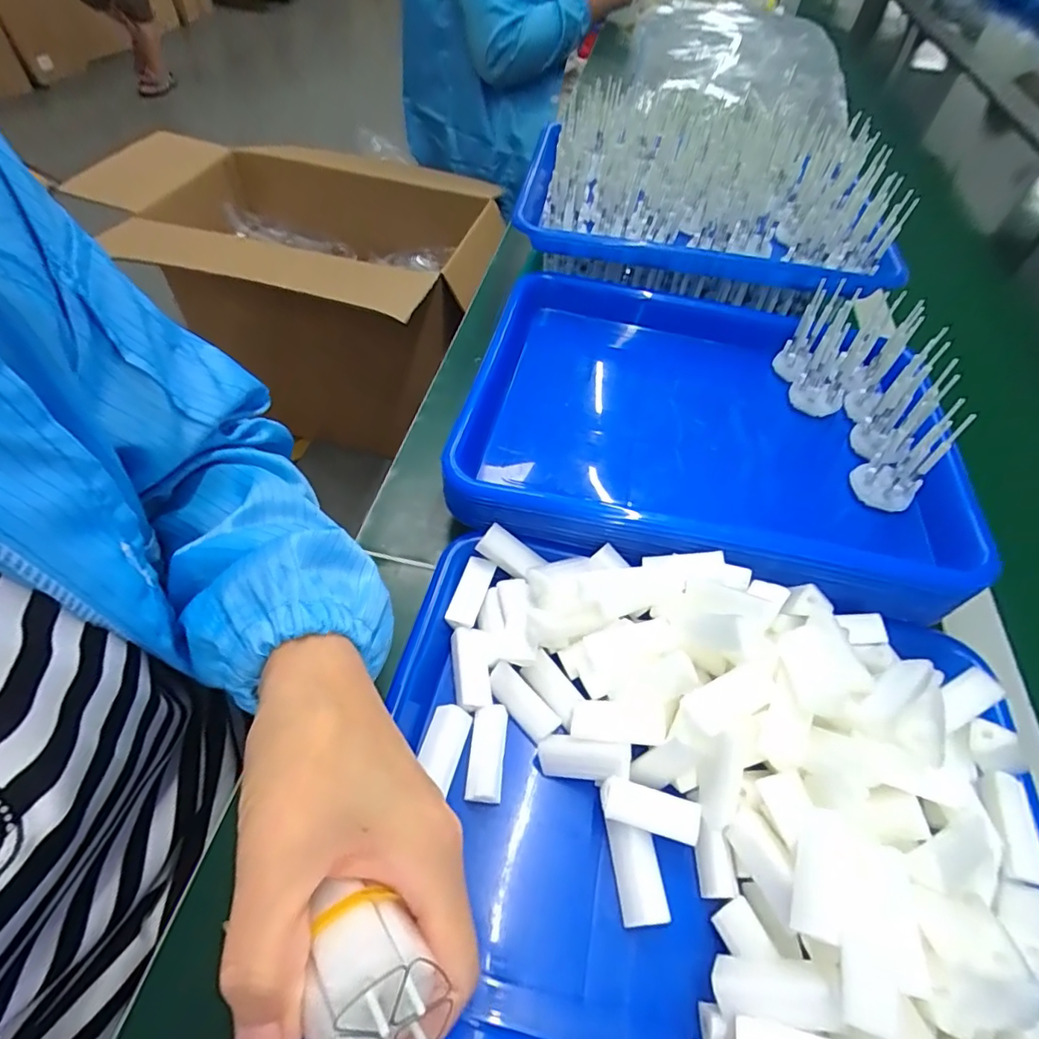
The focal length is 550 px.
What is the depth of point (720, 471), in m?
0.368
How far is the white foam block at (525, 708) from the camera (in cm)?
30.1
